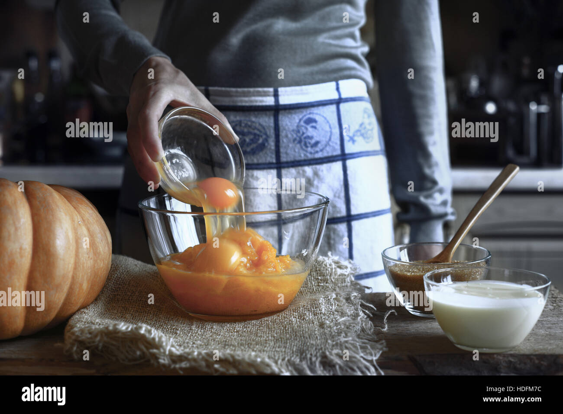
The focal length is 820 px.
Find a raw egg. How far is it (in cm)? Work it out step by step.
Location: (218, 257)
Edge pixels: (192, 265), (241, 250)
Apparent size = √((241 - 192)² + (265 - 250)²) = 51 px
Physical size ≈ 5.5 cm
Depth = focal length · physical size / apparent size = 820 · 5.5 / 51 = 88.4 cm
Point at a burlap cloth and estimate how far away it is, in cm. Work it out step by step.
Location: (231, 344)
Edge pixels: (67, 324), (384, 324)
Apparent size = 384 - 67 = 317 px
Physical size ≈ 32.5 cm
Depth = focal length · physical size / apparent size = 820 · 32.5 / 317 = 84.1 cm
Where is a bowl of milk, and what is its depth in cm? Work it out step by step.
Location: (486, 305)
Edge pixels: (429, 303), (542, 307)
Apparent size = √((542 - 429)² + (307 - 303)²) = 113 px
Physical size ≈ 11.1 cm
Depth = focal length · physical size / apparent size = 820 · 11.1 / 113 = 80.5 cm
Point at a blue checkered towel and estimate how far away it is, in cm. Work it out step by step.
Location: (321, 158)
Edge pixels: (263, 89), (390, 288)
Apparent size = √((390 - 263)² + (288 - 89)²) = 236 px
Physical size ≈ 35.3 cm
Depth = focal length · physical size / apparent size = 820 · 35.3 / 236 = 122.7 cm
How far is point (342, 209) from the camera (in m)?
1.23
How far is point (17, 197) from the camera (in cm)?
86.0
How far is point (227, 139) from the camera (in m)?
1.05
